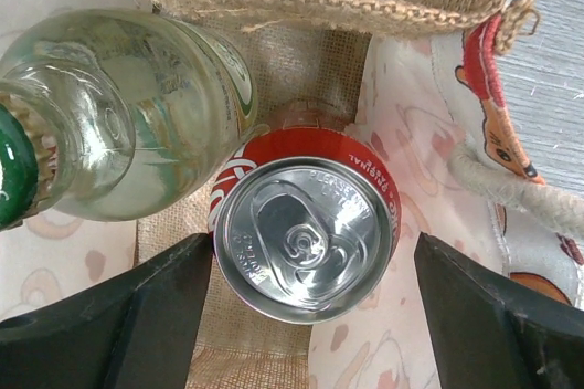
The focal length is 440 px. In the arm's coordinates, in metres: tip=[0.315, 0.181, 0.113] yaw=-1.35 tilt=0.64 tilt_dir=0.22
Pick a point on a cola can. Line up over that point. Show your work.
Cola can: pixel (306, 202)
Spot straight below the gripper: (312, 243)
Gap right in the picture ≈ -0.001 m
Gap up in the picture ≈ 0.021 m
Picture right, in the arm's axes = (cos(yaw), sin(yaw)) = (cos(-1.35), sin(-1.35)) = (0.219, -0.976)
Picture up, in the arm's axes = (-sin(yaw), cos(yaw)) = (0.976, 0.219)
Move = gap right × picture right + gap up × picture up = -0.001 × (0.219, -0.976) + 0.021 × (0.976, 0.219) = (0.020, 0.006) m
Target = tip + move = (0.315, 0.181) + (0.020, 0.006) = (0.335, 0.187) m
Length of the move = √(0.020² + 0.006²) = 0.021 m
Lined up to begin with (within 0.02 m)? 0.021 ≥ 0.02, so no
